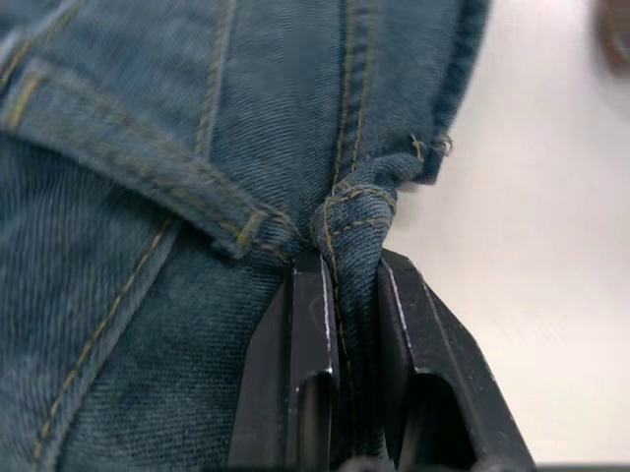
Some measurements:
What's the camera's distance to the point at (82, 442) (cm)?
7.4
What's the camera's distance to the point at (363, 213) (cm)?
8.7
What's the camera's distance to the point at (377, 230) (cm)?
8.4
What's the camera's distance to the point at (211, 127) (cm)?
10.1
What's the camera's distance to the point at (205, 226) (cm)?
9.1
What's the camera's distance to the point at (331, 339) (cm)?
6.4
